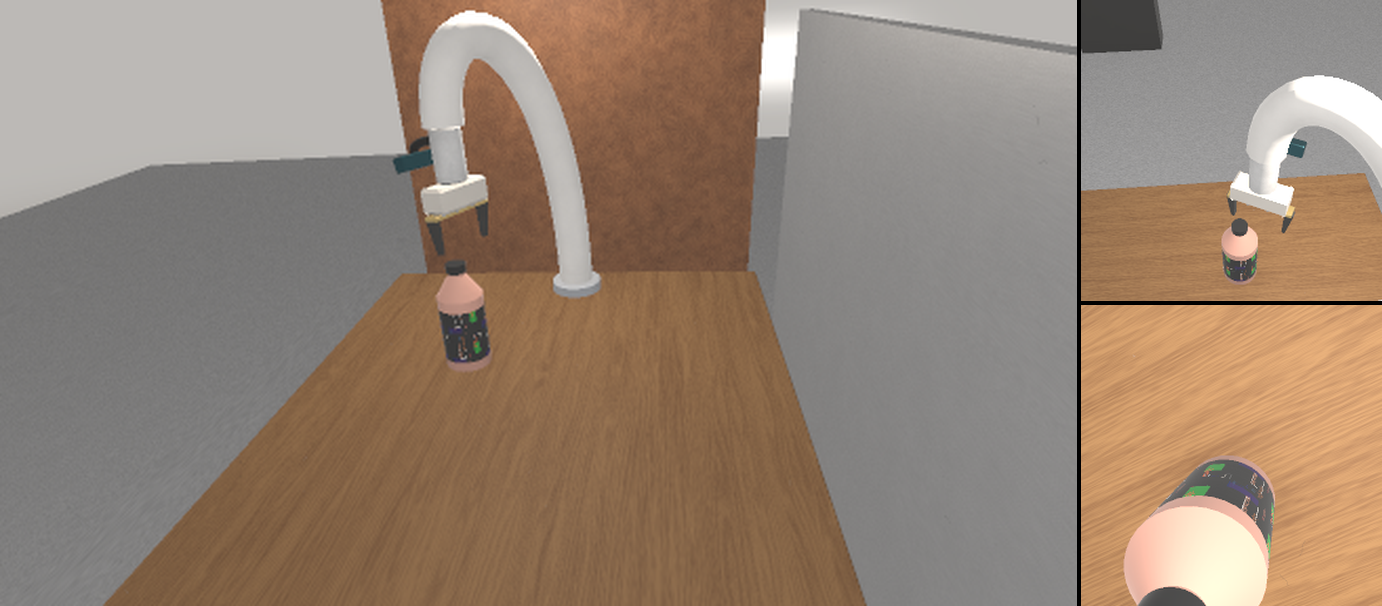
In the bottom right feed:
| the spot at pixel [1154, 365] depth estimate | 28.4 centimeters |
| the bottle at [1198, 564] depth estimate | 16.0 centimeters |
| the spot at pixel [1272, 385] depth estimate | 27.5 centimeters |
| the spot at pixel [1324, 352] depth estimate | 26.6 centimeters |
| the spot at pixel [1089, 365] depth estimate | 29.1 centimeters |
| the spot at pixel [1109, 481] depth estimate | 30.7 centimeters |
